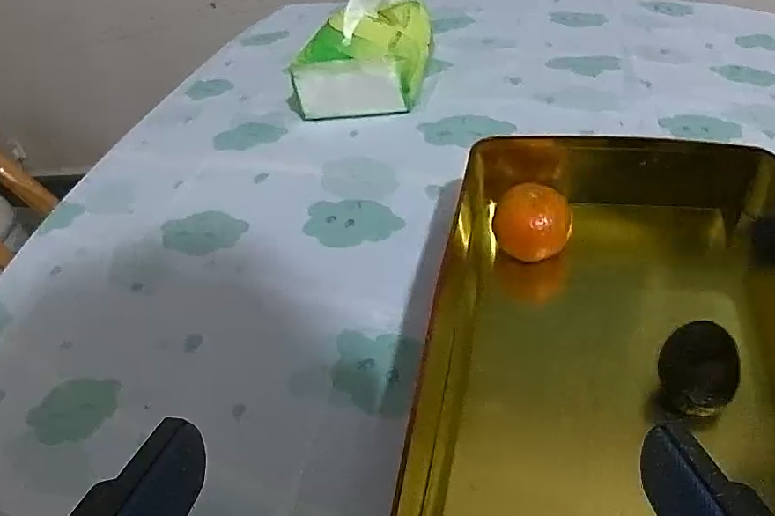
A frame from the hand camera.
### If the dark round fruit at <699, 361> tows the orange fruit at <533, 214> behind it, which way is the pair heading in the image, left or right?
right

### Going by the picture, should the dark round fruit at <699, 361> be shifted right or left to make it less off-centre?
left

